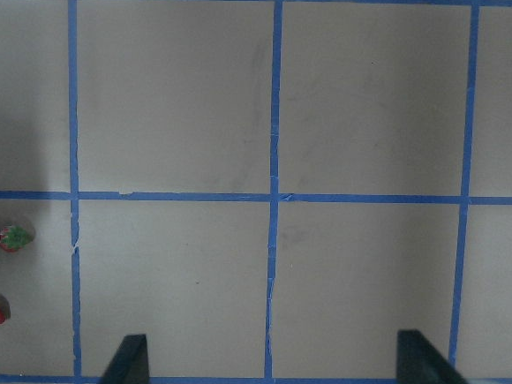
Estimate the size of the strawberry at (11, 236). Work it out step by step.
True size ≈ 3.0 cm
Endpoints: (3, 228), (22, 247)
Size in the image = sqrt((22 - 3)^2 + (247 - 228)^2) = 27 px
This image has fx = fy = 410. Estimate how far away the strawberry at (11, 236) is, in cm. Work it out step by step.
Distance from the camera = focal length * true size / size in the image = 410 * 3.0 / 27 = 45.6 cm
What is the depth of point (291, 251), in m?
0.51
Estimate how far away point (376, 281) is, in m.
0.52
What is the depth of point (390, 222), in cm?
51.0
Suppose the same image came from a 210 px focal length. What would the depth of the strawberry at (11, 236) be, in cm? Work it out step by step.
Distance from the camera = focal length * true size / size in the image = 210 * 3.0 / 27 = 23.3 cm
